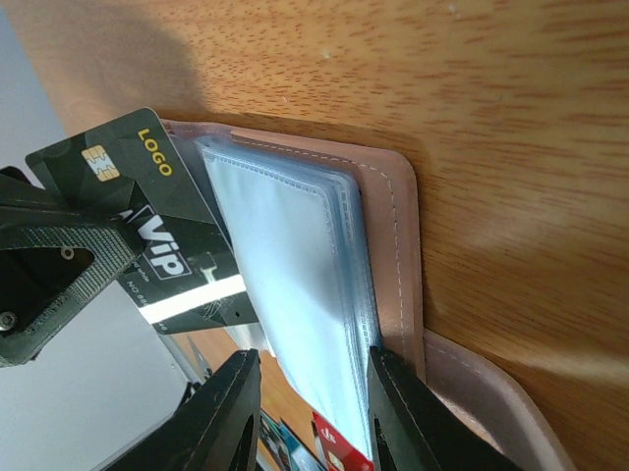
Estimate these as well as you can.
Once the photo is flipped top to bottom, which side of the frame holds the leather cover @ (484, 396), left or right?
right
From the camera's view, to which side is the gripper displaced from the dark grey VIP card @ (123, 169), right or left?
right
